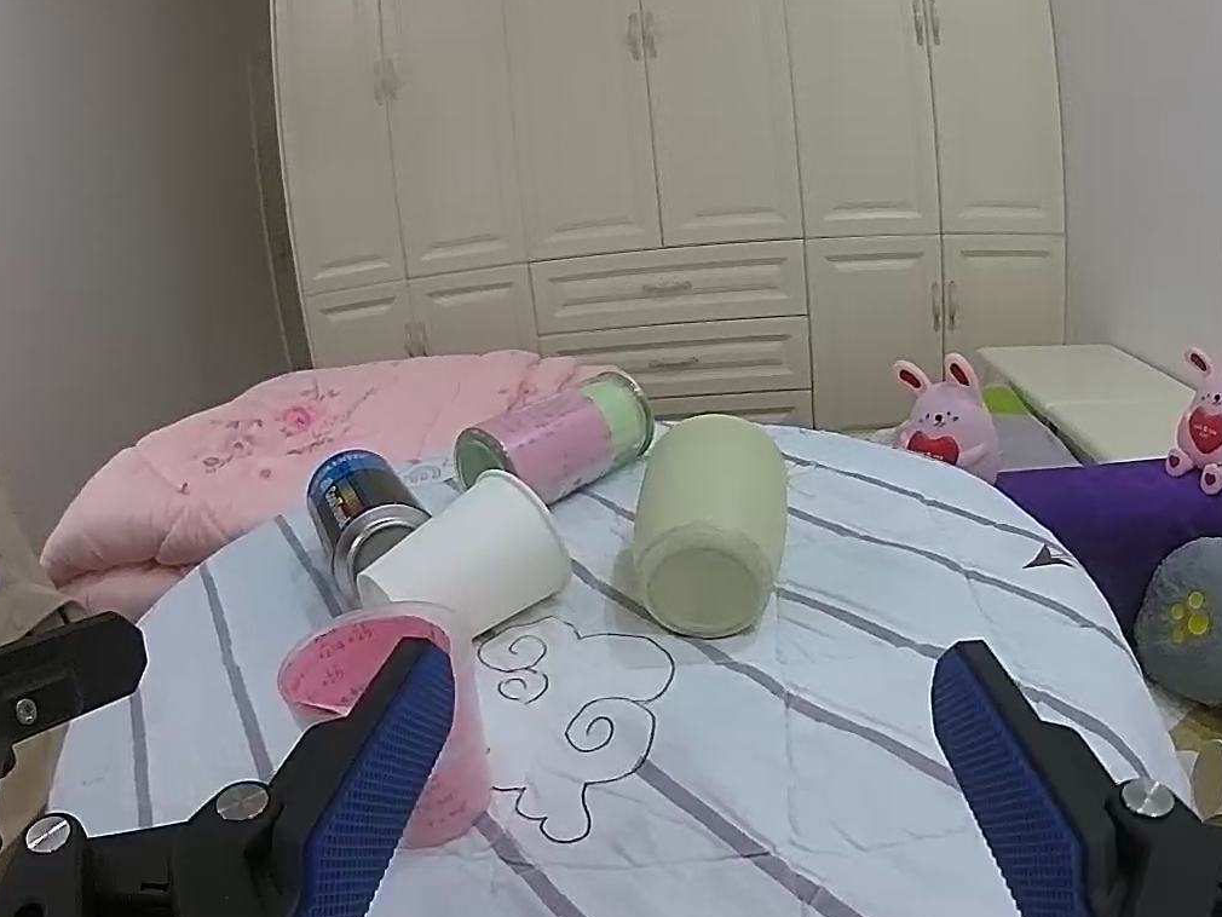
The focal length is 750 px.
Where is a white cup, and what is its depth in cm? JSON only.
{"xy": [491, 553], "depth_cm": 32.8}
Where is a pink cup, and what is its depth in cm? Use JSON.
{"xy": [343, 656], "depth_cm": 23.5}
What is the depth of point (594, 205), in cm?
199.7
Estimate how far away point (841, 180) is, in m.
1.93
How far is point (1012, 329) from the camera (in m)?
2.02
